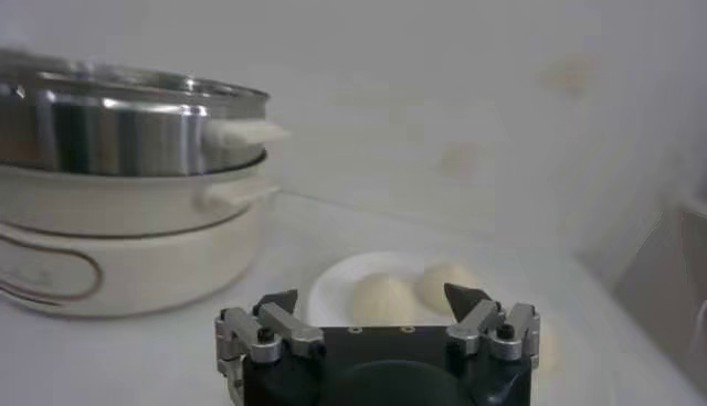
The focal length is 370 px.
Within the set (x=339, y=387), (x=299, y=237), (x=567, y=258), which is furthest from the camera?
(x=567, y=258)

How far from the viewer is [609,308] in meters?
0.584

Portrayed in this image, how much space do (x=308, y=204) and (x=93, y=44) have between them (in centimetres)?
60.2

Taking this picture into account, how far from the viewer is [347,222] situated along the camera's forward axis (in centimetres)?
69.1

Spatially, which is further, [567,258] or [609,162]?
[567,258]

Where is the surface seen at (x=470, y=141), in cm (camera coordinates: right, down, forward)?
(20.4, -12.2, 65.3)

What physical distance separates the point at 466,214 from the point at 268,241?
0.372 m

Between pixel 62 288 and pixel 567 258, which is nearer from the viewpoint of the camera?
pixel 62 288

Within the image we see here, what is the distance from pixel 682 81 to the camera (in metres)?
0.557

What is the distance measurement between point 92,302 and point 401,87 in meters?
0.553

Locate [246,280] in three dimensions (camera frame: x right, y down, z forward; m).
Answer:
(-0.133, 0.086, 0.441)

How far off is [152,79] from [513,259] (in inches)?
26.41

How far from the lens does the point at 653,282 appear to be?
2.135 ft

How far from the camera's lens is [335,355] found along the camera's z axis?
0.146 m

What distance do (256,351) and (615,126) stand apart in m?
0.679

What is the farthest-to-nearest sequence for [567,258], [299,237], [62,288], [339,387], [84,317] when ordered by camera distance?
[567,258], [299,237], [84,317], [62,288], [339,387]

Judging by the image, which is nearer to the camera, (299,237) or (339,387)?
(339,387)

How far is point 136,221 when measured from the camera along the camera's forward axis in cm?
28.2

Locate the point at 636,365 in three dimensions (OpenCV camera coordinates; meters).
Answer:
(0.360, 0.200, 0.461)

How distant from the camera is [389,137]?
2.247ft

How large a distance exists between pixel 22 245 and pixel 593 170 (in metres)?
0.757

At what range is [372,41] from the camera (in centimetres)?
65.3

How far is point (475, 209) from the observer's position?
0.684m
